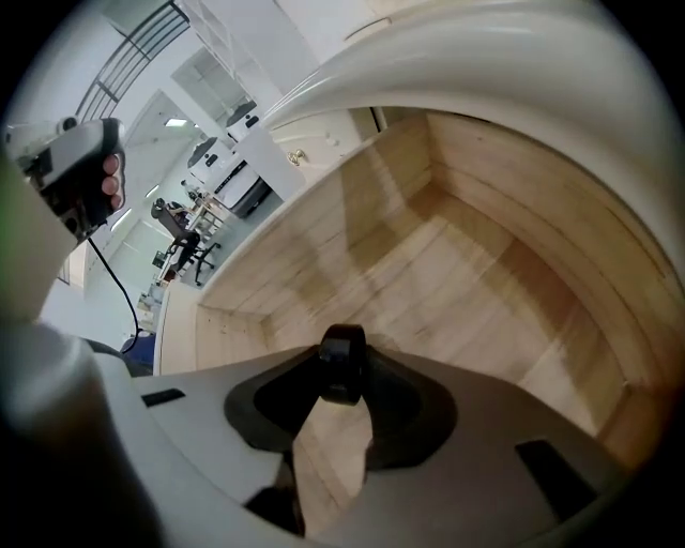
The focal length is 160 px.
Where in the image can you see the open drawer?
(460, 268)

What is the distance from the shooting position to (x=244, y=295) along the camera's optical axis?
0.126 metres

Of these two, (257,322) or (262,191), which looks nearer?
(257,322)

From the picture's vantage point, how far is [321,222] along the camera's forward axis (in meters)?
0.115

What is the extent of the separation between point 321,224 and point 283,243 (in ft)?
0.102

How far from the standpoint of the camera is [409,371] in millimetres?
63

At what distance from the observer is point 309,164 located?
0.270 m

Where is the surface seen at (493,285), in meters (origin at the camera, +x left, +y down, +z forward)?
(-0.101, 0.010, 0.085)

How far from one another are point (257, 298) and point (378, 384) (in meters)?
0.117

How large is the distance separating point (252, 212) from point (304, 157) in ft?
7.320

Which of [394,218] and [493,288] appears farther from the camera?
[394,218]

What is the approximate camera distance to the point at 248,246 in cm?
10.1

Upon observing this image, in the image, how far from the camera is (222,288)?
0.363 ft

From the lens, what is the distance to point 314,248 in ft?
0.417

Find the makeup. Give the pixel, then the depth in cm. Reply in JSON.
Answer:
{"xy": [343, 362], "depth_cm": 8.8}

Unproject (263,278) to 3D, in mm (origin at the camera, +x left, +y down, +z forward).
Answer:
(64, 7, 123)

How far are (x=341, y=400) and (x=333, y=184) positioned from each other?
0.142 metres

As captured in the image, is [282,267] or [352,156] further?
[282,267]

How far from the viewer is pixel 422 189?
5.37 inches
